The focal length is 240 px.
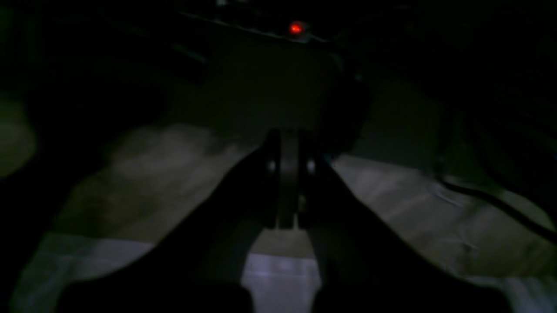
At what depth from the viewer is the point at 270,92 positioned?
0.557 m

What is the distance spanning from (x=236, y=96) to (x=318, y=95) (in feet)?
0.636

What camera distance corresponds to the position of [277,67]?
529 mm

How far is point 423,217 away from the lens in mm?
770

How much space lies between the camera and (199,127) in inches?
23.10

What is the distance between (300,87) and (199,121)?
25.7 cm

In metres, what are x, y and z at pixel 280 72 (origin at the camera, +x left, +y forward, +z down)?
(0.006, 0.535, -0.195)

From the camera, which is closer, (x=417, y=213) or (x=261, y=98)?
(x=261, y=98)

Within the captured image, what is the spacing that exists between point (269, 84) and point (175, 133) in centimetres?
26.3

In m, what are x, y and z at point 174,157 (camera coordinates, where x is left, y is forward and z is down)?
(0.286, 0.623, -0.005)

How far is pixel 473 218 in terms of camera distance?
0.780m

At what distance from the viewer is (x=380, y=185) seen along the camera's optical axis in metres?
0.703

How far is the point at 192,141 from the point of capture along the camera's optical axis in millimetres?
605

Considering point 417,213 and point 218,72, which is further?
point 417,213

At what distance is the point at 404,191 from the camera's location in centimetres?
71.7

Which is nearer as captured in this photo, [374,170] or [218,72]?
[218,72]

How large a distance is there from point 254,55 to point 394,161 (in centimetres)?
46.5

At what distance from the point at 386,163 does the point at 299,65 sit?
1.195 feet

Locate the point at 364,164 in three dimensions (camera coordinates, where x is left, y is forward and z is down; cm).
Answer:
(-22.8, 66.5, 1.4)

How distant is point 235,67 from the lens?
1.716ft

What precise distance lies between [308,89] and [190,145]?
32.8 cm
